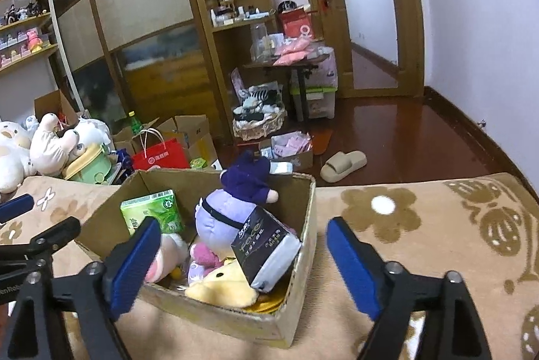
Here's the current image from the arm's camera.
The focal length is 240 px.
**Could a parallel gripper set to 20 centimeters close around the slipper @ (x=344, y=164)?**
yes

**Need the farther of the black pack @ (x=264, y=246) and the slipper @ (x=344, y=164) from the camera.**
the slipper

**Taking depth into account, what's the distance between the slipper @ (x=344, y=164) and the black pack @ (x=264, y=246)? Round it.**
91 centimeters

